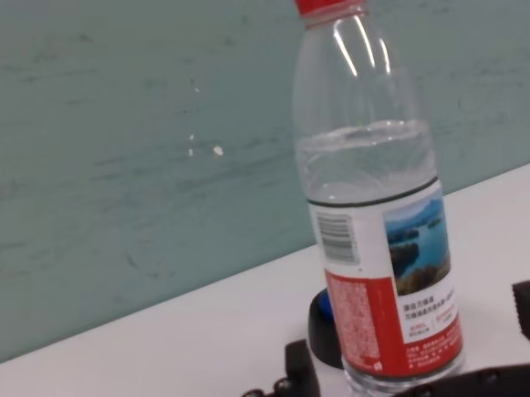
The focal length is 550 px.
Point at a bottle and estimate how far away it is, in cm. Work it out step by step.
Position in the image: (365, 154)
Edges: (309, 207), (438, 178)
Apparent size = sqrt((438 - 309)^2 + (207 - 178)^2) = 132 px
Physical size ≈ 6.1 cm
Distance = focal length * physical size / apparent size = 550 * 6.1 / 132 = 25.4 cm
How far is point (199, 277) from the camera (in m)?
0.541
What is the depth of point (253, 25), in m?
0.513
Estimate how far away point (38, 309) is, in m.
0.482
